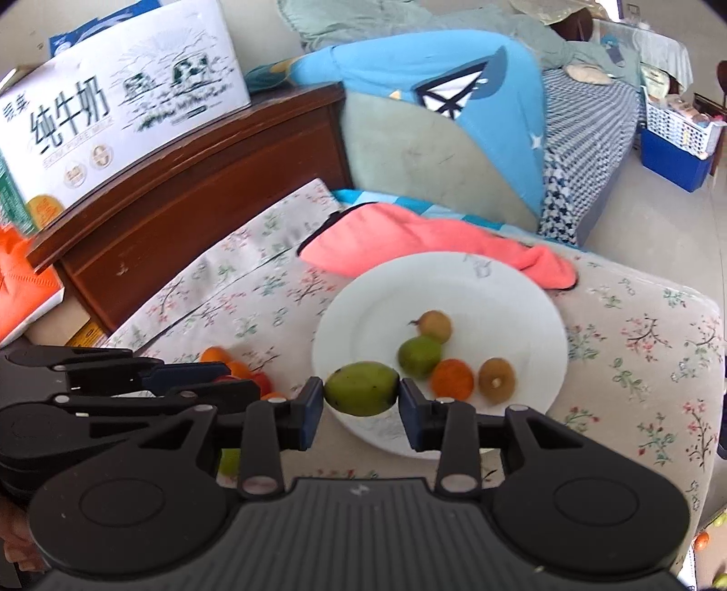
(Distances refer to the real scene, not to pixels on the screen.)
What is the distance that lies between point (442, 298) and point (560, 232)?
0.317m

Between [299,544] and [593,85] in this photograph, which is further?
[593,85]

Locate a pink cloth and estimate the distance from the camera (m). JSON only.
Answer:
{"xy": [423, 241], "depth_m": 0.349}

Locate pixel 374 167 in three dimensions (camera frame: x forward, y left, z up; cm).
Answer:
(50.8, -2.5, 22.0)

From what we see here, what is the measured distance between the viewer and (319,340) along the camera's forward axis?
0.920 ft

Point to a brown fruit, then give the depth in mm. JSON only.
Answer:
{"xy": [435, 325], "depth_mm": 253}

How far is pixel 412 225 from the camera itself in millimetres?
368

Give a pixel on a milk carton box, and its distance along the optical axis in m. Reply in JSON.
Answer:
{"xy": [123, 100], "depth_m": 0.288}

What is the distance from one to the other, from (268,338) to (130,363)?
16.1 centimetres

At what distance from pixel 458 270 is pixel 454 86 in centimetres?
22.0

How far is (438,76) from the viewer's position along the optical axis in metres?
0.323

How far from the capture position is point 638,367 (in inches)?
8.16

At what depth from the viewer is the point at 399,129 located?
1.386 ft

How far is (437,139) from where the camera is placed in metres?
0.388

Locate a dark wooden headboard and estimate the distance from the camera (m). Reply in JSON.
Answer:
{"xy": [182, 196], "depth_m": 0.365}

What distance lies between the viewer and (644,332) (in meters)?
0.227

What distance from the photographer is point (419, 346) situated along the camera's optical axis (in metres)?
0.236

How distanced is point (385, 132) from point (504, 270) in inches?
11.06

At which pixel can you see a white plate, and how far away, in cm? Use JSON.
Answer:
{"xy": [500, 291], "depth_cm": 28.4}

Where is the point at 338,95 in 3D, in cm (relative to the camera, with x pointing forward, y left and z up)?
(44.3, 3.0, 32.1)

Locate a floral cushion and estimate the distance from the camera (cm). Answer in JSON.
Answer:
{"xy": [636, 346], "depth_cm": 22.1}

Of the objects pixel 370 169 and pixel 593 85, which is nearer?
pixel 370 169
